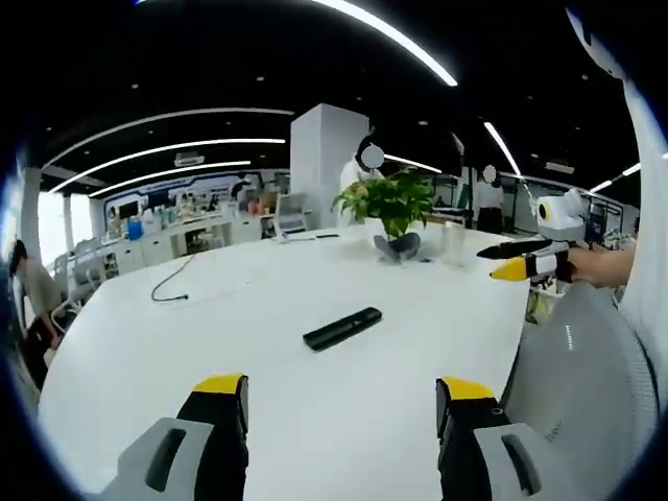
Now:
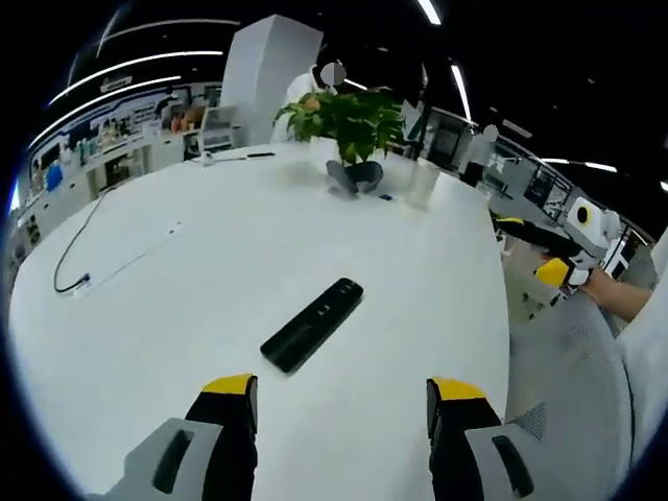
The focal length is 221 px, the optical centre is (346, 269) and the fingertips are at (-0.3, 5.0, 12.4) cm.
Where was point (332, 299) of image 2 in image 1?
[358, 317]
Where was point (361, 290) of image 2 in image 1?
[381, 314]
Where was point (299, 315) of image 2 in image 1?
[331, 324]
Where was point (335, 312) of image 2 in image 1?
[358, 324]
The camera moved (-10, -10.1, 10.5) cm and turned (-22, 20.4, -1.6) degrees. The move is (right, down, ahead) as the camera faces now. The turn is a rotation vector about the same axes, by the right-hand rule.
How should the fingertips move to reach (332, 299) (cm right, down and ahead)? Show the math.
In image 1: (358, 317)
Lens distortion: small
With the camera's turn undone = (358, 317) rotated by (22, -20.4, 1.6) degrees = (276, 229)
Disparity in y = 229 - 299 = -70 px
Pixels from centre = 229 - 269 = -40 px
Depth = (focal length × move down - pixels from centre × move ahead) / disparity = (221 × (-10.1) - (-40) × 10.5) / (-70) = (-2232.1 - (-420)) / (-70) = -1812.1 / (-70) = 25.9 cm
Right of the camera = (x - centre x) × depth / focal length = (332 - 346) × 25.9 / 221 = -1.6 cm
Down from the camera = (y - centre y) × depth / focal length = (299 - 269) × 25.9 / 221 = 3.5 cm
From the fingertips = (right, down, depth) - fingertips = (-1.6, 3.5, 25.9) - (-0.3, 5.0, 12.4) = (-1.3, -1.5, 13.5) cm
Is that point where the fingertips would close? no
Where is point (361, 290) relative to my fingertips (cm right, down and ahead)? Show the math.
In image 1: (381, 314)
Lens distortion: small
With the camera's turn undone = (381, 314) rotated by (22, -20.4, 1.6) degrees = (300, 227)
Disparity in y = 227 - 290 = -63 px
Pixels from centre = 227 - 269 = -42 px
Depth = (focal length × move down - pixels from centre × move ahead) / disparity = (221 × (-10.1) - (-42) × 10.5) / (-63) = (-2232.1 - (-441)) / (-63) = -1791.1 / (-63) = 28.4 cm
Right of the camera = (x - centre x) × depth / focal length = (361 - 346) × 28.4 / 221 = 1.9 cm
Down from the camera = (y - centre y) × depth / focal length = (290 - 269) × 28.4 / 221 = 2.7 cm
From the fingertips = (right, down, depth) - fingertips = (1.9, 2.7, 28.4) - (-0.3, 5.0, 12.4) = (2.2, -2.3, 16.0) cm
Is that point where the fingertips would close? no
